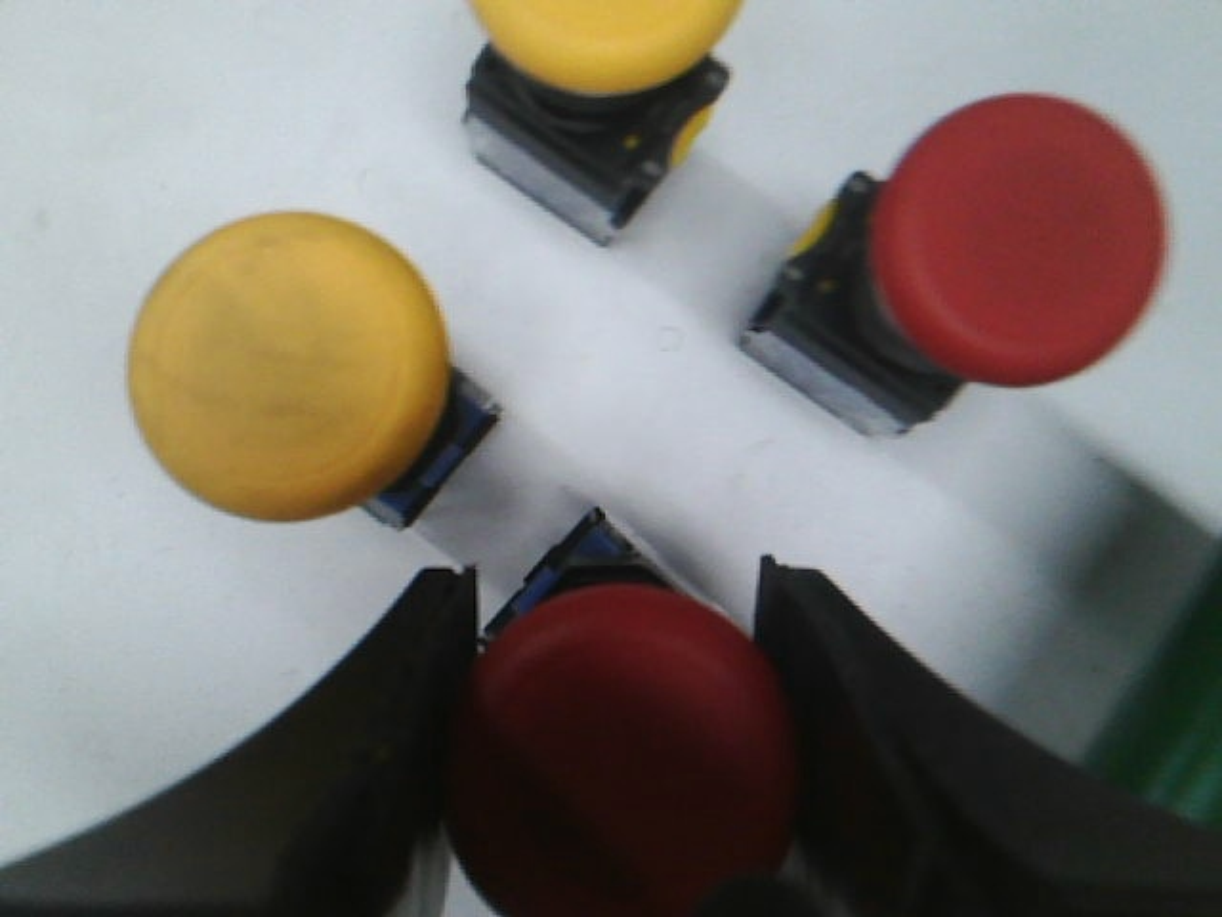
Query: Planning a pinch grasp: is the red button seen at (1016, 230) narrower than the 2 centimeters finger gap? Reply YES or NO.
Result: NO
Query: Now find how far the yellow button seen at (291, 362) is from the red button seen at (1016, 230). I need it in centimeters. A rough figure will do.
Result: 9 centimeters
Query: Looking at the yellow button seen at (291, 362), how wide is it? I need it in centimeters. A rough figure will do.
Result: 4 centimeters
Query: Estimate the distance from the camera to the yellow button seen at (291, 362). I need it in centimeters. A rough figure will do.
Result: 11 centimeters
